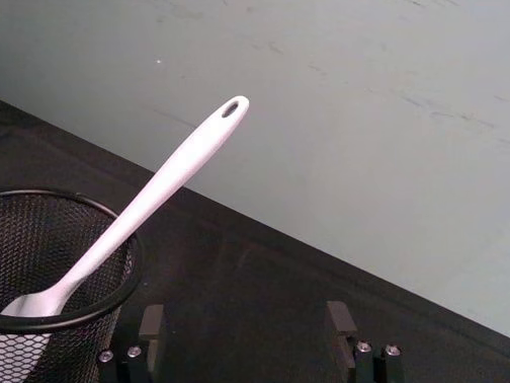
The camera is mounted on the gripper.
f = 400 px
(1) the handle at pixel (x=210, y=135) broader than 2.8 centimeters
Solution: no
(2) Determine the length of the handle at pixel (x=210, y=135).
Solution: 12.7 centimeters
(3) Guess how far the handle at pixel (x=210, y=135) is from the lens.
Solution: 18.9 centimeters
